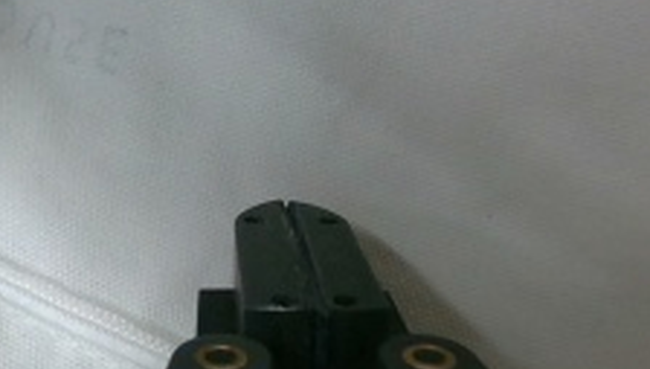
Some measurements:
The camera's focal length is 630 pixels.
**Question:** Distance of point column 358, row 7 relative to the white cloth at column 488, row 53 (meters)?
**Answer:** 0.026

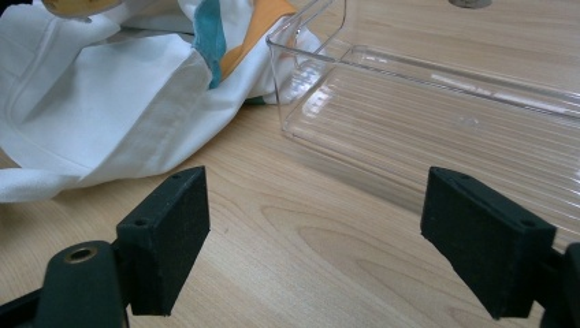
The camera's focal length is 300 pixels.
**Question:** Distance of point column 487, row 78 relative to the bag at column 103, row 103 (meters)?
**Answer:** 0.340

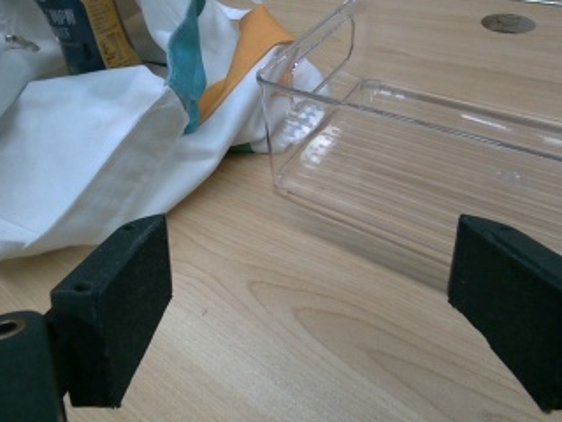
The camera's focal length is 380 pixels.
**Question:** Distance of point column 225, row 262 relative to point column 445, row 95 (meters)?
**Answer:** 0.223

